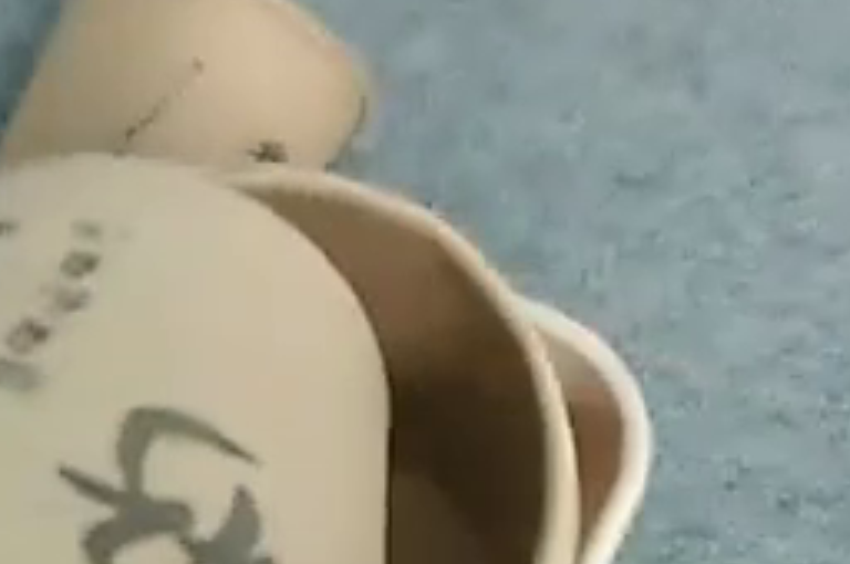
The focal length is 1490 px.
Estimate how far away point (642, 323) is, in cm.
35.3
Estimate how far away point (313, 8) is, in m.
0.382
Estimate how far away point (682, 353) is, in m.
0.351
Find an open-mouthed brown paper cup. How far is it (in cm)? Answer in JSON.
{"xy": [177, 58], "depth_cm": 29.8}
